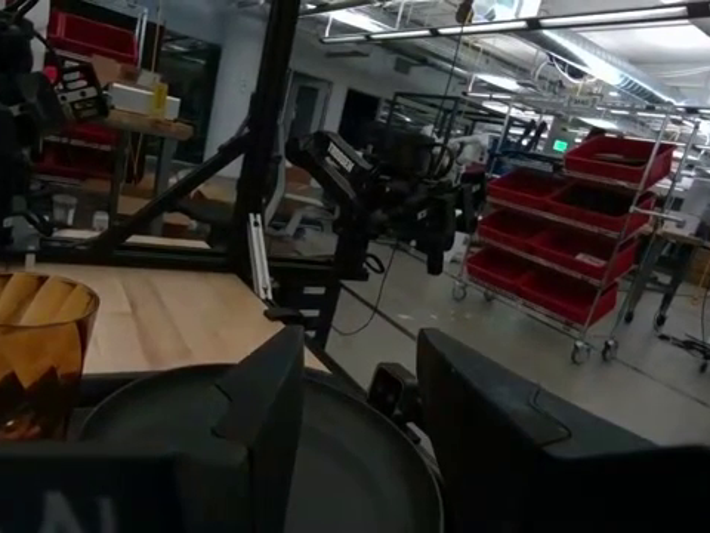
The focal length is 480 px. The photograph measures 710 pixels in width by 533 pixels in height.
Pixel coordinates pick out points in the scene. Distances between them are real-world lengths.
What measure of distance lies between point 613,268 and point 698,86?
2981 mm

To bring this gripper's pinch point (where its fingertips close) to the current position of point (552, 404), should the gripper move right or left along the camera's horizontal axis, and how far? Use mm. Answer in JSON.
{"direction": "right", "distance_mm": 26}

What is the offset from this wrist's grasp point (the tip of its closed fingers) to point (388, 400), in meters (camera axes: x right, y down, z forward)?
(0.029, 0.112, 0.364)

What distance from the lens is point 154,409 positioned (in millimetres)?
394

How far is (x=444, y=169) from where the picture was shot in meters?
0.842

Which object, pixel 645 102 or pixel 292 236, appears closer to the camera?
pixel 292 236

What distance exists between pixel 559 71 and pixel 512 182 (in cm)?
241.2

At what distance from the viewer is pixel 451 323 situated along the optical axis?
10.967ft

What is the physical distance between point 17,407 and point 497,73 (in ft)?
18.702

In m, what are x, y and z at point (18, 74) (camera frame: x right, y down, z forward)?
(-0.339, -0.193, 0.458)

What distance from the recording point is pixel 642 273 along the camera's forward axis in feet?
11.445

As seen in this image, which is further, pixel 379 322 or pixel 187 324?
pixel 379 322

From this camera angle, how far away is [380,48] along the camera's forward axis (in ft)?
17.020

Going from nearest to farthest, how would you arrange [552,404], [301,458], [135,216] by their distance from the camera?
[552,404] < [301,458] < [135,216]

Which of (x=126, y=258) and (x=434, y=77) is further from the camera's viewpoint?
(x=434, y=77)

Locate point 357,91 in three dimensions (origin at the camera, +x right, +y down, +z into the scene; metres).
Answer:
(0.015, -1.906, 5.234)

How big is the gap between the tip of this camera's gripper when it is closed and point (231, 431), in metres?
0.053

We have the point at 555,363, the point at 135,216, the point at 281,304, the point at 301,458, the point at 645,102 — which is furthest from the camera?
the point at 645,102

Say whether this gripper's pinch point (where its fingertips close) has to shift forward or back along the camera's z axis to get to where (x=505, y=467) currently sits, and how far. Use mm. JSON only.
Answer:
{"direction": "back", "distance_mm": 40}

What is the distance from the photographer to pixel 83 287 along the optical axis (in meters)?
0.327

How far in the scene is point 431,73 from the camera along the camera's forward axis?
17.602 feet

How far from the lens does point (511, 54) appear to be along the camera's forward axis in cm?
513.3

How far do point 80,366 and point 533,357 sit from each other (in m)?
3.114

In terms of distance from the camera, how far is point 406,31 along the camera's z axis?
4.905 metres

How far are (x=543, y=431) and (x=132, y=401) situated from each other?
1.295 ft

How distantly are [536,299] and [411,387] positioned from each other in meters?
3.024

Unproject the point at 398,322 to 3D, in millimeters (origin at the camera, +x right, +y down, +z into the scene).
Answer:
(276, 360, 3126)
